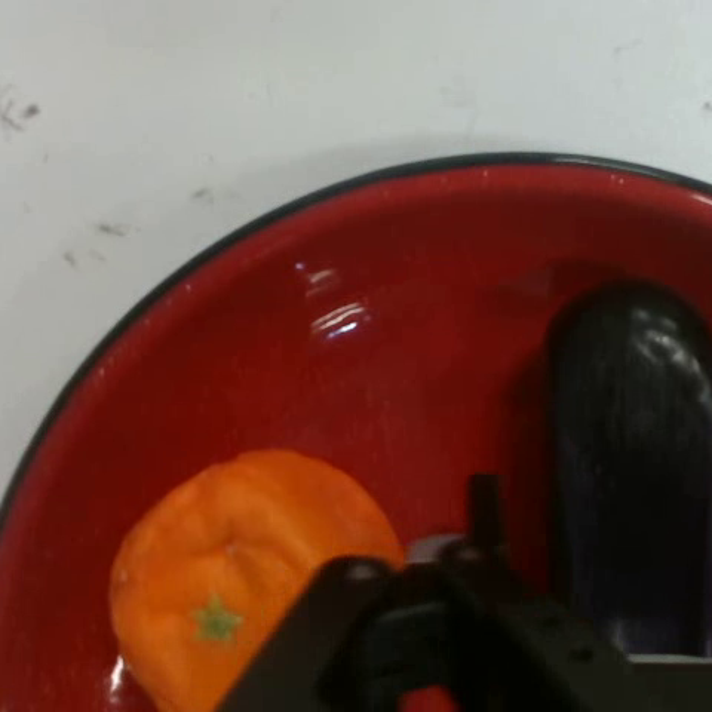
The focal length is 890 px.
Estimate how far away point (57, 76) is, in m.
0.250
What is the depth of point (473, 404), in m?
0.230
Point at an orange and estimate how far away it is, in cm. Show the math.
Location: (245, 556)
Edge pixels: (123, 653), (351, 477)
Apparent span = sqrt((351 - 123)**2 + (653 - 477)**2) = 288 px
Physical span ~ 6.4 cm
Depth = focal length * physical span / apparent span = 890 * 6.4 / 288 = 19.8 cm
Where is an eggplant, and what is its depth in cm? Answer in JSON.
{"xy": [637, 371], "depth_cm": 18.7}
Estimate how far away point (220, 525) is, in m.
0.181
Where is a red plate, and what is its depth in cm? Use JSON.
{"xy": [371, 282], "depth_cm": 22.3}
